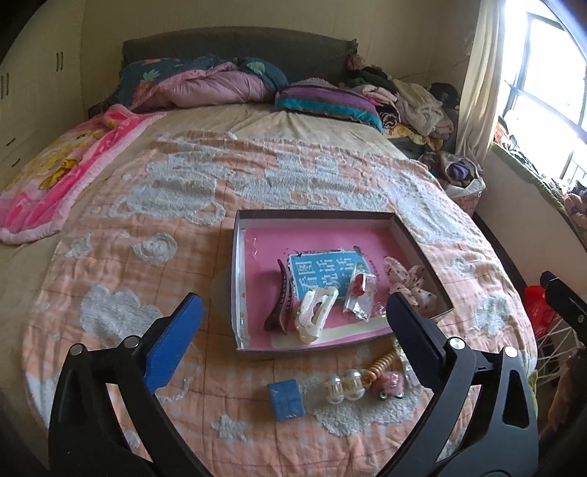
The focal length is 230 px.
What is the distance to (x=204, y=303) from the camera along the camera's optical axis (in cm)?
26.4

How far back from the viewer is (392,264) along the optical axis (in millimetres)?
312

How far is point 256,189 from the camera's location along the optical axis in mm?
470

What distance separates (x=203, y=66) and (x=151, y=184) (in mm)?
978

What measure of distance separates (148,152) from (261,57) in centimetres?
152.3

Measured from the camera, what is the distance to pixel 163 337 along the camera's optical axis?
0.07 metres

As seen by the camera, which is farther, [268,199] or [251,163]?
[251,163]

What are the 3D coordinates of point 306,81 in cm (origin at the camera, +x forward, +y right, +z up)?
(122.3, 8.9, 98.4)

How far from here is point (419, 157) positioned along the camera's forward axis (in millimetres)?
1478

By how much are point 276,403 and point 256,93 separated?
4.342 ft

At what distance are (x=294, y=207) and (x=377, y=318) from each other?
0.851 ft

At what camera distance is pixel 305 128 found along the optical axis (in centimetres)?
87.2

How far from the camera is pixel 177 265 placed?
29.6 centimetres

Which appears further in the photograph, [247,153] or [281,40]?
[281,40]

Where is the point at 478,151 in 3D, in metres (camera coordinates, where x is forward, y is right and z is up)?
(1.270, 1.498, 0.662)

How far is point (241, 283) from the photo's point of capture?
29.7cm

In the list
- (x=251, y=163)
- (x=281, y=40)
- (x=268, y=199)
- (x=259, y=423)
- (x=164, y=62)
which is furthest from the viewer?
(x=281, y=40)

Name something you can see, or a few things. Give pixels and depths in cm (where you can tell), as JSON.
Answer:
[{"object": "floral bow", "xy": [407, 282], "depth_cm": 30.2}, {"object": "small blue box", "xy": [286, 400], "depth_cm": 17.8}, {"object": "open cardboard box", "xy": [237, 278]}, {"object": "pink blanket", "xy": [62, 172]}, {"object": "dark red hair clip", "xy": [280, 297], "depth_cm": 25.8}]
